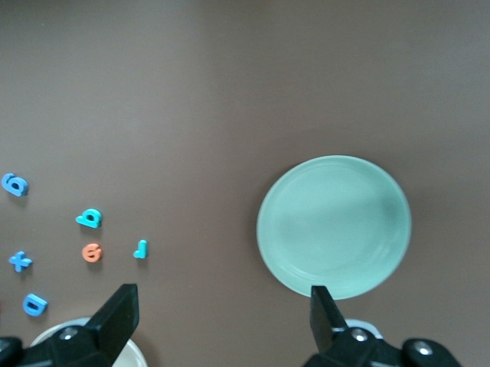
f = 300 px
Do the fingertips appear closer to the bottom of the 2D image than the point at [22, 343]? No.
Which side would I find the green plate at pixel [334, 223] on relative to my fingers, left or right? Looks like right.
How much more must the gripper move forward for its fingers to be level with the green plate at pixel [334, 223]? Something like 24 cm.
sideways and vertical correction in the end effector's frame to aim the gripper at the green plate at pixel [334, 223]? Go 13 cm to the right and 2 cm down.
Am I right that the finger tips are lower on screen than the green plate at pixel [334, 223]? Yes.
